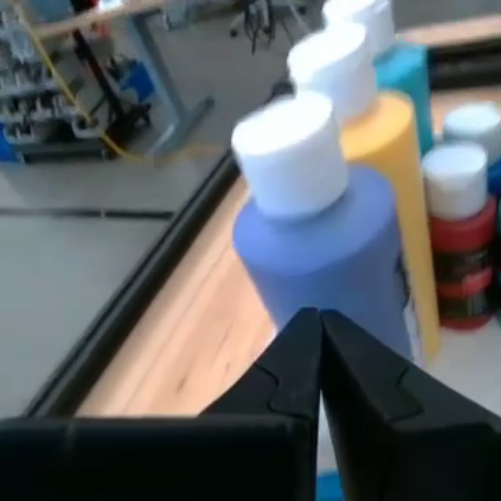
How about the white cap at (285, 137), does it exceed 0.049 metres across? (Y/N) N
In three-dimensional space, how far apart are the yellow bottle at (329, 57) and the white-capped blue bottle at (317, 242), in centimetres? 6.7 centimetres
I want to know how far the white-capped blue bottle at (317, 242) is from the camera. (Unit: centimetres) 11.9 centimetres
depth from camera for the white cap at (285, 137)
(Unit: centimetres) 11.0 centimetres
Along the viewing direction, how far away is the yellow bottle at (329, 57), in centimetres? 14.6 centimetres
